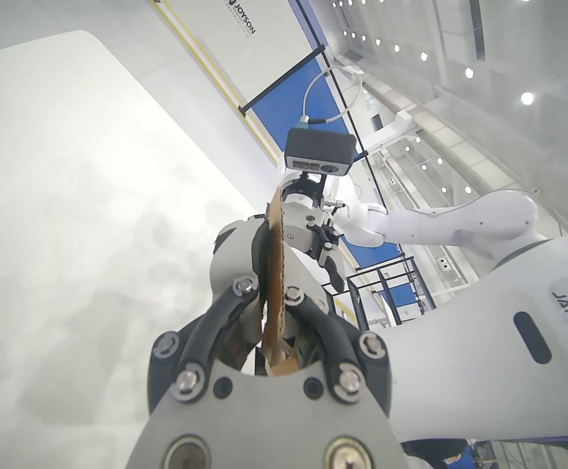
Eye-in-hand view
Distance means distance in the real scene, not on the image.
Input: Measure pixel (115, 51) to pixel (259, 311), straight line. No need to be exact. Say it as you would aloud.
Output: One hundred ninety-seven centimetres
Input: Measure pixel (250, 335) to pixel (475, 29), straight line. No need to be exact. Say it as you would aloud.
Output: Five hundred sixty centimetres
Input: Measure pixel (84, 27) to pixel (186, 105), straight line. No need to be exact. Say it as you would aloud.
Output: Seventy-seven centimetres
